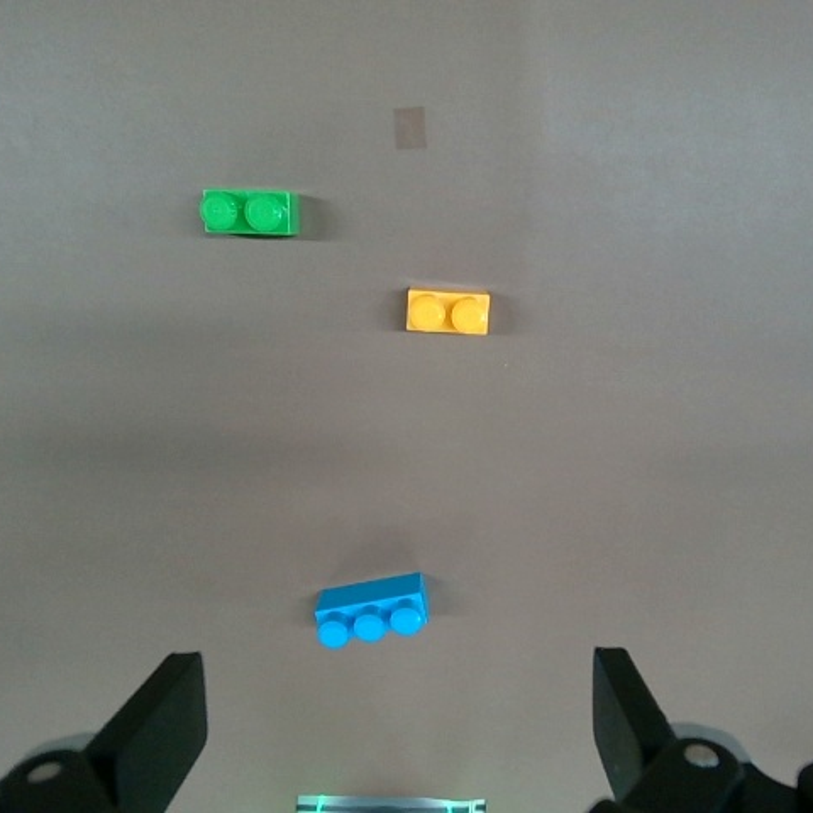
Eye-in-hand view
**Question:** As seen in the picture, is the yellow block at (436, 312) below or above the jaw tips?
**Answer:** above

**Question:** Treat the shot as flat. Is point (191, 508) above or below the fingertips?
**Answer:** above

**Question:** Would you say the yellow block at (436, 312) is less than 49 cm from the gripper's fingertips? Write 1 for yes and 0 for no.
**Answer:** 1

